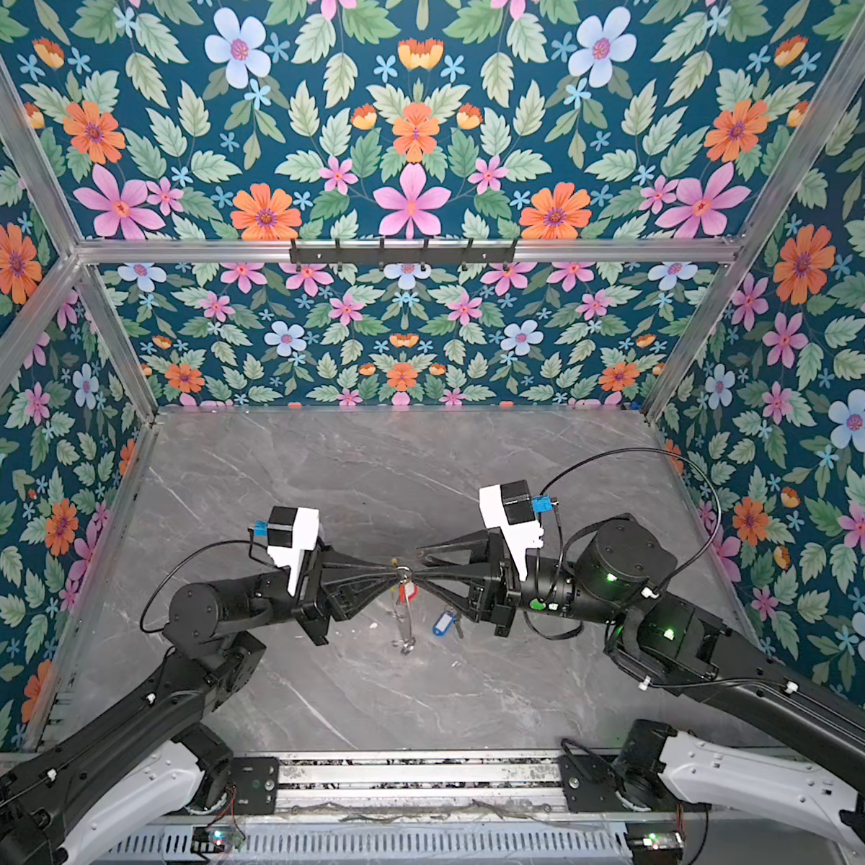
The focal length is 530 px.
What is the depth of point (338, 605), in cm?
55.5
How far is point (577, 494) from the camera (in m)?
1.082
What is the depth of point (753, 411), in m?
0.955
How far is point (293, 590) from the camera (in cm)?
53.7
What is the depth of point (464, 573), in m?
0.510
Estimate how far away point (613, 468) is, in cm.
112.9
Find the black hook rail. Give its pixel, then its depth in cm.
(426, 256), 94.1 cm
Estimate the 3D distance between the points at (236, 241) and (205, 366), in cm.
32.2
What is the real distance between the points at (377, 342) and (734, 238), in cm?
67.5
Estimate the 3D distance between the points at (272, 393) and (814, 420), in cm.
101.5
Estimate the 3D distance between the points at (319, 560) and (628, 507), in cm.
76.3
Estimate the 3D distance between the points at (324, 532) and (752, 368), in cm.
83.9
